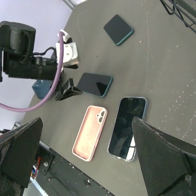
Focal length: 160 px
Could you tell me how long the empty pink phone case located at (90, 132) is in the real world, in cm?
15.6 centimetres
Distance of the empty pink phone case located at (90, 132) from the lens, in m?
0.462 metres
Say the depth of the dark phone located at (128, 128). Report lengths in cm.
37.7 centimetres
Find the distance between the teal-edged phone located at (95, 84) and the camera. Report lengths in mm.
514 millimetres
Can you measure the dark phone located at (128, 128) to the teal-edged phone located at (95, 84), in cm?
19.2 centimetres
